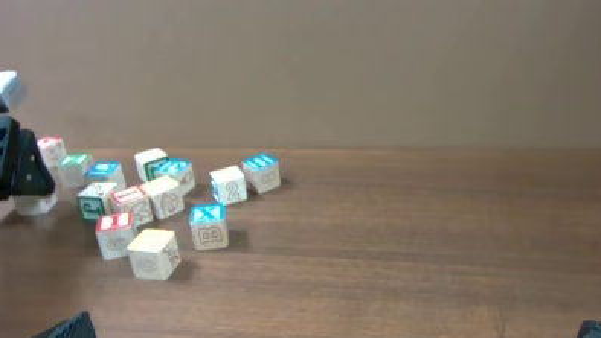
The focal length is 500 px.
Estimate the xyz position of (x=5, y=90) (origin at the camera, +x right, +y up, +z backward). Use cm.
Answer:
(-27.6, 7.4, -47.9)

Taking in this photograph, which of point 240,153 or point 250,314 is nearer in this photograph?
point 250,314

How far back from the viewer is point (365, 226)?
46.1cm

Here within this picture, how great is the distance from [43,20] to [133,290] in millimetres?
407

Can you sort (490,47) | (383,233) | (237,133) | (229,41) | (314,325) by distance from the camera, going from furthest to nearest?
(237,133) > (229,41) > (490,47) > (383,233) > (314,325)

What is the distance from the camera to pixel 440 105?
1.917 ft

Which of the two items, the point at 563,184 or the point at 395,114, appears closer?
the point at 563,184

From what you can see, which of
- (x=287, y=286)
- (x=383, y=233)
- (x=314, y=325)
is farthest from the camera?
(x=383, y=233)

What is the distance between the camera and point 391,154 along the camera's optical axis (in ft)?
1.95

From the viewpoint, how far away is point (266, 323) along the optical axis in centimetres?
35.9

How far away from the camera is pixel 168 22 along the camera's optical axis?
602 millimetres

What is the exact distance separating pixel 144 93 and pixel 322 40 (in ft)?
0.81

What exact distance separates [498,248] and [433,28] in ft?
0.87

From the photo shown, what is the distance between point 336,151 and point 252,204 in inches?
5.94

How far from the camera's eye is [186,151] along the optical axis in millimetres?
657

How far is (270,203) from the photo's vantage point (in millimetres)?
515

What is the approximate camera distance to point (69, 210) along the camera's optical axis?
533mm

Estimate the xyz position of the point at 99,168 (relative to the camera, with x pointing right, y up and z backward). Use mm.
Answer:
(-220, 1, -560)

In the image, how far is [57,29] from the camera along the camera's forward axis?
63.4cm

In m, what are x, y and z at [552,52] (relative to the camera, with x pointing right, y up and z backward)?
(0.282, 0.131, -0.532)

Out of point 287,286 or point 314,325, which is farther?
point 287,286

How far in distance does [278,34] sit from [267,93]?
0.248 feet

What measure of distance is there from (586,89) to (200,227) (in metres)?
0.45
